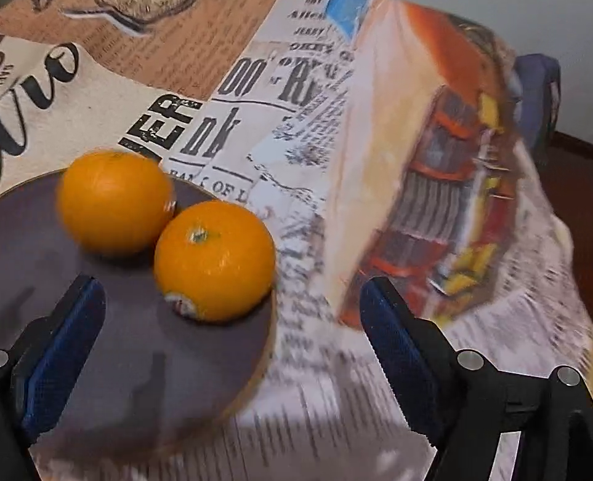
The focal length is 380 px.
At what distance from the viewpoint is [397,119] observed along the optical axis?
0.965 ft

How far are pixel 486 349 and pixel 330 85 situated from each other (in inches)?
9.71

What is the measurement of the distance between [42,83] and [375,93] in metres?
0.296

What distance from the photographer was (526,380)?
0.244 ft

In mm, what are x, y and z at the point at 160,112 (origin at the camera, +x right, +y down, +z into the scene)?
(-112, -106, 290)

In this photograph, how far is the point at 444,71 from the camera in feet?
1.083

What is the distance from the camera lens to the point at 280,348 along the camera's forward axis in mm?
197

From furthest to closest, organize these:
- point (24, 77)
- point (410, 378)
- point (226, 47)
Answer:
point (226, 47) > point (24, 77) > point (410, 378)

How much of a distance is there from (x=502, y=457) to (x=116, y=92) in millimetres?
404

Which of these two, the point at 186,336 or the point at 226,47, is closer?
the point at 186,336

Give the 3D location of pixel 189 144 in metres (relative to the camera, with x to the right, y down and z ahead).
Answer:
(-0.081, -0.074, 0.278)

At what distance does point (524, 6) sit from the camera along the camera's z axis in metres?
0.928

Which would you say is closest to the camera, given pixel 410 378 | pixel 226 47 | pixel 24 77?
pixel 410 378

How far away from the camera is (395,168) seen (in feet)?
0.906

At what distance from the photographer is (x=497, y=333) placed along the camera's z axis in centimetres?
21.6

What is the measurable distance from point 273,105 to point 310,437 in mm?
246

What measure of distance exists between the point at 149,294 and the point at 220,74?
221 millimetres

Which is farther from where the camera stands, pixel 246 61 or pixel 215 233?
pixel 246 61

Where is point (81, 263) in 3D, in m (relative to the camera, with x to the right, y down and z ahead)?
(-0.126, 0.017, 0.202)

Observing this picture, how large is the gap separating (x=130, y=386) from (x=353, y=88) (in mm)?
284

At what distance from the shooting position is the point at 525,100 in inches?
39.21

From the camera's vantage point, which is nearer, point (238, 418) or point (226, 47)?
point (238, 418)

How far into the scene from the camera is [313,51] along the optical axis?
1.091 ft
